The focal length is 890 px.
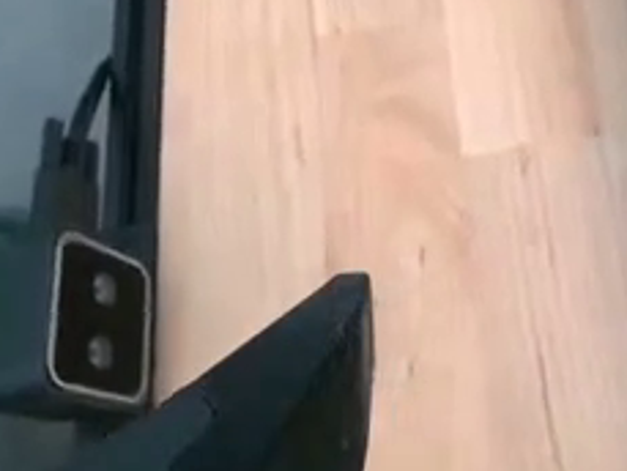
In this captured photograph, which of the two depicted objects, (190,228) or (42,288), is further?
(190,228)

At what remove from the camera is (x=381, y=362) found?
27.2 centimetres

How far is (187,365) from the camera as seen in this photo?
0.29 m

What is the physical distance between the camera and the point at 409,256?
28.0 centimetres

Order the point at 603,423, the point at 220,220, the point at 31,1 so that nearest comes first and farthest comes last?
1. the point at 603,423
2. the point at 220,220
3. the point at 31,1

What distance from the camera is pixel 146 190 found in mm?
322

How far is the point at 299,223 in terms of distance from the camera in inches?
11.64

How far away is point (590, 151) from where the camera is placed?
269 millimetres

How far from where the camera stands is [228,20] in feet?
1.09

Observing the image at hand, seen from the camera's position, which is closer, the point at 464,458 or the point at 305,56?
the point at 464,458

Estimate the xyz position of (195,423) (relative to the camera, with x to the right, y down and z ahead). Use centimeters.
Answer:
(-0.9, 1.4, 7.2)

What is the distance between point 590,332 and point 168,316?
0.14m

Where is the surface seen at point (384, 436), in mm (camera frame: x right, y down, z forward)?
(22, 58, 266)

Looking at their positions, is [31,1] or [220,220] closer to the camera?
[220,220]

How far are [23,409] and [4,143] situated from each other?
1.28 meters

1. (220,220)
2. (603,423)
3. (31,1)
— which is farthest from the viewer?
(31,1)

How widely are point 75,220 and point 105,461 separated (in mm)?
224

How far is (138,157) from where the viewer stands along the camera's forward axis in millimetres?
327

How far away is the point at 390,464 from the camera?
0.26 m

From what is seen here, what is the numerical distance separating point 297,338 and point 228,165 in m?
0.23

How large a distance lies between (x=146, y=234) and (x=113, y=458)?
9.72 inches

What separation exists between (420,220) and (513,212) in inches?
1.17

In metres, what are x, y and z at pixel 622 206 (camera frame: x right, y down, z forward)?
(0.095, -0.009, 0.261)
